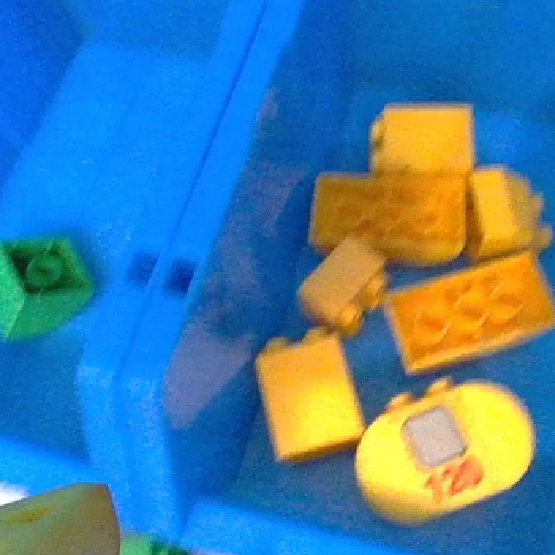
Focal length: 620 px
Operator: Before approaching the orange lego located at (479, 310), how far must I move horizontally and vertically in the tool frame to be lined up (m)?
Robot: 0.055 metres right / 0.046 metres down.
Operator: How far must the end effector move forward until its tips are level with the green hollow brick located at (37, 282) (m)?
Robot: About 0.159 metres.
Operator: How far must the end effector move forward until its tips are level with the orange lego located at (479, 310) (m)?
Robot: About 0.148 metres.
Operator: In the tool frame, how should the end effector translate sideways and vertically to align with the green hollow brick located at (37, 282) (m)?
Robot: 0.125 metres left / 0.039 metres down.
